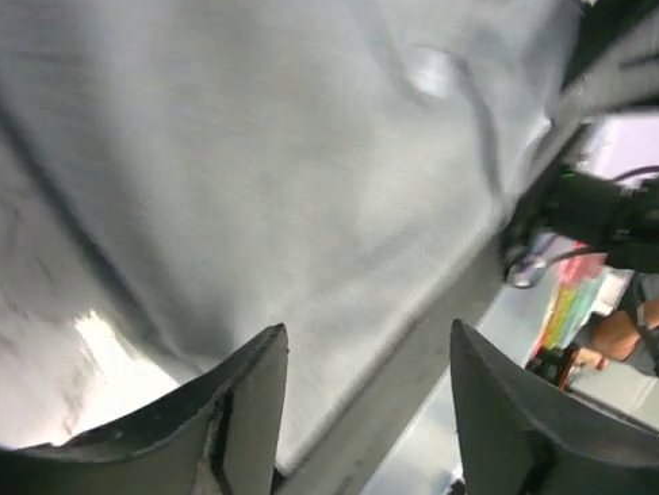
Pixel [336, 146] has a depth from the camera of 186 mm.
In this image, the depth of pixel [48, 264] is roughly 116 mm.
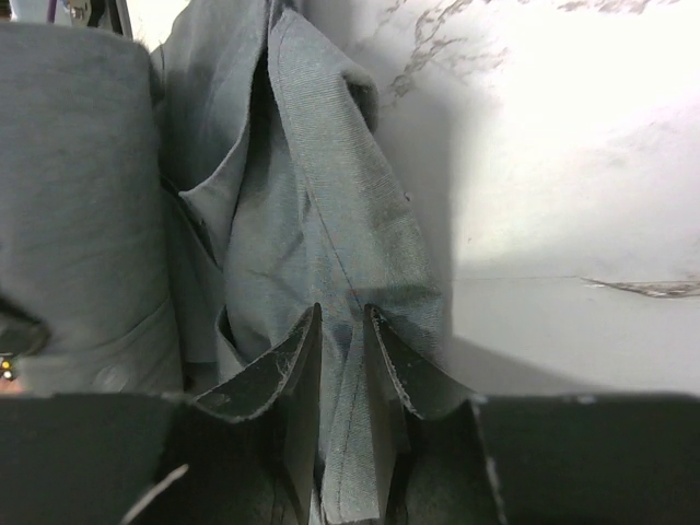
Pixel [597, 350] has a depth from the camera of 97 mm.
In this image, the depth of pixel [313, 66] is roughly 133 mm.
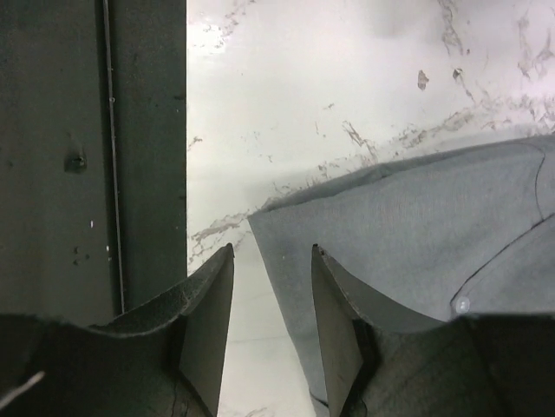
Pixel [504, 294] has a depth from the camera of 219 mm.
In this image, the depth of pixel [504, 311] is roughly 218 mm.
